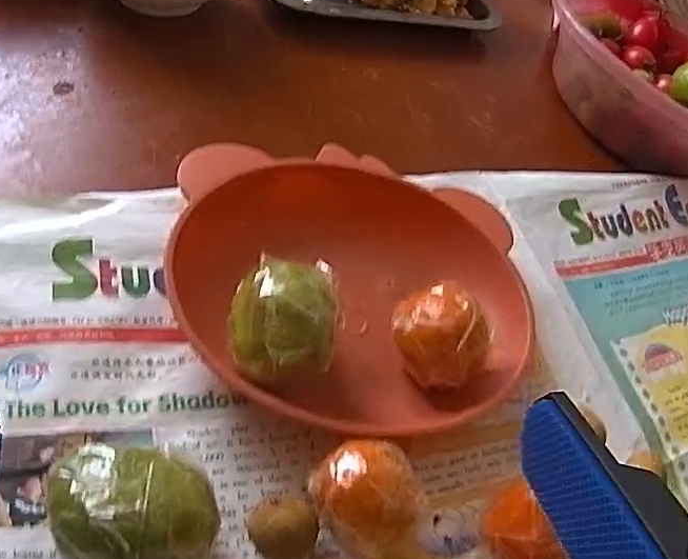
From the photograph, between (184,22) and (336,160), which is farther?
(184,22)

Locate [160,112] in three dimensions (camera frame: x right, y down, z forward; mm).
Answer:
(-99, -91, 336)

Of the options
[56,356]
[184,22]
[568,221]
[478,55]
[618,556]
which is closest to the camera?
[618,556]

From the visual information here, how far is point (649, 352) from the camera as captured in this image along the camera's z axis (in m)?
0.328

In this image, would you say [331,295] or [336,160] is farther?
[336,160]

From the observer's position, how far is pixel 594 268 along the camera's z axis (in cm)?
35.5

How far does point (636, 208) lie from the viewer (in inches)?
15.38

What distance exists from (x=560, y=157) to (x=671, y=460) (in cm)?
21.7

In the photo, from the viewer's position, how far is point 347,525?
7.87 inches

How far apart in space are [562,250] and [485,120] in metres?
0.114

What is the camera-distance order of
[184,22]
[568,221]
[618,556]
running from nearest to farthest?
[618,556]
[568,221]
[184,22]

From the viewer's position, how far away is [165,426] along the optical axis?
0.747ft

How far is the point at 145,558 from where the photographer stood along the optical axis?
6.67 inches

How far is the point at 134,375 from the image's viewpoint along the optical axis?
23.6 cm

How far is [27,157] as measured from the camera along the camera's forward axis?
289 millimetres

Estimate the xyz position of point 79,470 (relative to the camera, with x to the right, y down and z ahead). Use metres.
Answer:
(-0.076, 0.058, 0.175)

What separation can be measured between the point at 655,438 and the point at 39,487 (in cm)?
27.5

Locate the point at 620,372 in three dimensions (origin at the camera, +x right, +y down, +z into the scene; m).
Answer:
(0.143, 0.049, 0.311)

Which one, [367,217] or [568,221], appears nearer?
[367,217]

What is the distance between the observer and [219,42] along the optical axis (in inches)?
15.45

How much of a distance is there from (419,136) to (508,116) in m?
0.086

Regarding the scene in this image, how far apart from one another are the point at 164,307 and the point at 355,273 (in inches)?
3.47

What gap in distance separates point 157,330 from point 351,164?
0.122m
